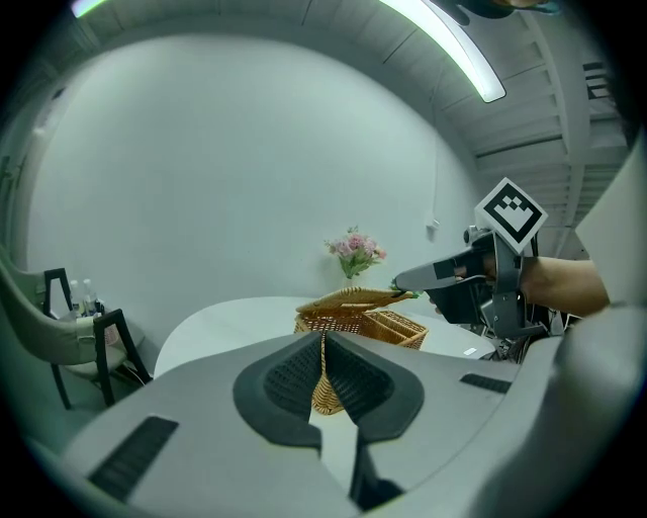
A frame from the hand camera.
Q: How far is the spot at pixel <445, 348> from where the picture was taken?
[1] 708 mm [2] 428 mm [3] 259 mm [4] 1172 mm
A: 2
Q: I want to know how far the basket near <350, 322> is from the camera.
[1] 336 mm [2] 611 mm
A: 1
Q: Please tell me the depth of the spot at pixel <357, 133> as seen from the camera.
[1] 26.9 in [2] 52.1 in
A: 1
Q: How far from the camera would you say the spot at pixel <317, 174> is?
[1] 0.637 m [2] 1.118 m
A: 1
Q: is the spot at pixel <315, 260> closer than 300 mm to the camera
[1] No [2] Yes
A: 1
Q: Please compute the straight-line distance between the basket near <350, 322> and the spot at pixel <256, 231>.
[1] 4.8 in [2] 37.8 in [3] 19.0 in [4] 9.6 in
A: 3
